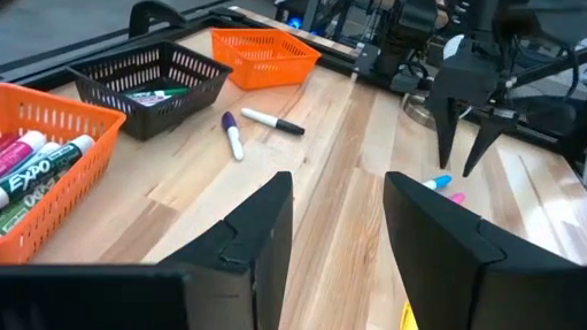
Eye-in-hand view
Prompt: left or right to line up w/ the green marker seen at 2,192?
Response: Left.

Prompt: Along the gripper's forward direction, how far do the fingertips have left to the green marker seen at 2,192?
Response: Around 12.9 centimeters.

